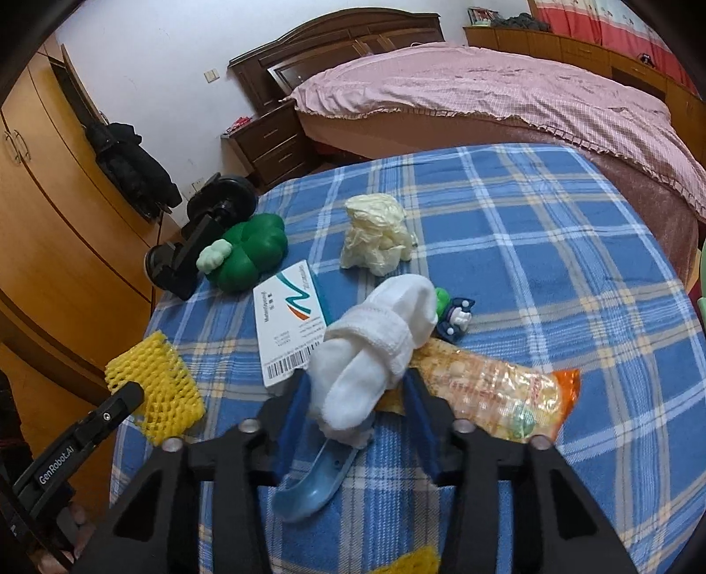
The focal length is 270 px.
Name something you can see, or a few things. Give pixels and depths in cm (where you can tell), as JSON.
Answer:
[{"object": "white sock", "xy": [375, 349], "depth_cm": 11.0}, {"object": "crumpled pale bag", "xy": [377, 234], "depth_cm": 17.5}, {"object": "snack packet", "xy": [494, 393], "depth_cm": 10.6}, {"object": "bed", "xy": [508, 93]}, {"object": "blue spoon", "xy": [309, 490], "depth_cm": 11.6}, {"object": "white-green box", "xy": [289, 322], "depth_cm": 17.0}]

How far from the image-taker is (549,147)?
0.225m

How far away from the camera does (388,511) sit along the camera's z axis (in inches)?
4.23

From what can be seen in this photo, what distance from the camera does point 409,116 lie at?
0.755 m

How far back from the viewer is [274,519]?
11.8cm

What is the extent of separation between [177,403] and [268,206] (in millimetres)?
253

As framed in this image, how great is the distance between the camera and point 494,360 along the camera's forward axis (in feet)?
0.380

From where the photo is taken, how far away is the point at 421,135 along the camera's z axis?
0.784 m

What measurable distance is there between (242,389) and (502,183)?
285 mm

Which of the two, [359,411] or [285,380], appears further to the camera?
[285,380]

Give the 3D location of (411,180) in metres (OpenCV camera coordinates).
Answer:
(0.058, -0.129, 0.252)

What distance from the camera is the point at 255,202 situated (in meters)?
0.298

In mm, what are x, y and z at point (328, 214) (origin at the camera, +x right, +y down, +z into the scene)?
(-26, -93, 261)

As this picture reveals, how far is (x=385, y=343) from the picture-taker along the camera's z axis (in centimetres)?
10.9

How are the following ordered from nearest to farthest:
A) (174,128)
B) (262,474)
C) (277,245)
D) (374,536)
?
1. (262,474)
2. (374,536)
3. (277,245)
4. (174,128)

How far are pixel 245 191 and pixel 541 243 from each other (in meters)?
0.301

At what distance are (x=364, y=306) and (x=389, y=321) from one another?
1.4 cm

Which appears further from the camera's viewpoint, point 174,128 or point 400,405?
point 174,128
